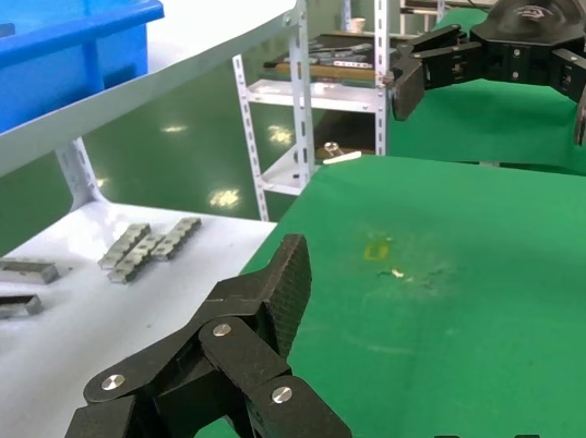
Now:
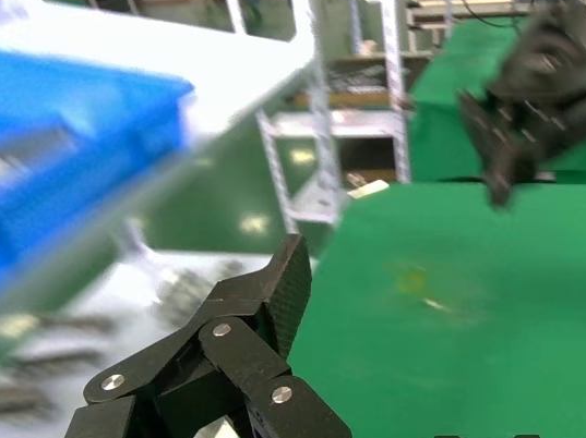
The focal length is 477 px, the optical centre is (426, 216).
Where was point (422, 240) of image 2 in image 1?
[395, 212]
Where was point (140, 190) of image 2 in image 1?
[92, 107]
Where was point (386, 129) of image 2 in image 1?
[369, 106]
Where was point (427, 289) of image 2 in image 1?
[394, 259]
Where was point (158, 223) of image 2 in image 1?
[122, 184]
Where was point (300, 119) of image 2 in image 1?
[280, 87]
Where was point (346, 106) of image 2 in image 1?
[328, 79]
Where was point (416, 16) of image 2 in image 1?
[409, 0]
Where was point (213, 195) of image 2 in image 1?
[183, 161]
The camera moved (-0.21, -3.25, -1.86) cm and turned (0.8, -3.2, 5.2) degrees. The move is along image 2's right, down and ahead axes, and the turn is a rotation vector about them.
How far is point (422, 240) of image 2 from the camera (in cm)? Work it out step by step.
Match in image 1: (395, 212)
Lens distortion: small
Without the rotation = (395, 212) rotated by (-0.8, 3.2, -5.2) degrees = (422, 220)
Disparity in y = 220 - 240 = -20 px
Pixels from centre = 220 - 216 = 4 px
Depth = (focal length × move down - pixels from centre × move ahead) / disparity = (477 × (-3.25) - 4 × (-1.86)) / (-20) = (-1550.25 - (-7.44)) / (-20) = -1542.81 / (-20) = 77.1 cm
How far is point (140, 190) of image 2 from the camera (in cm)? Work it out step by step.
Match in image 1: (92, 107)
Lens distortion: small
Without the rotation = (92, 107) rotated by (-0.8, 3.2, -5.2) degrees = (123, 146)
Disparity in y = 146 - 190 = -44 px
Pixels from centre = 146 - 216 = -70 px
Depth = (focal length × move down - pixels from centre × move ahead) / disparity = (477 × (-3.25) - (-70) × (-1.86)) / (-44) = (-1550.25 - 130.2) / (-44) = -1680.45 / (-44) = 38.2 cm
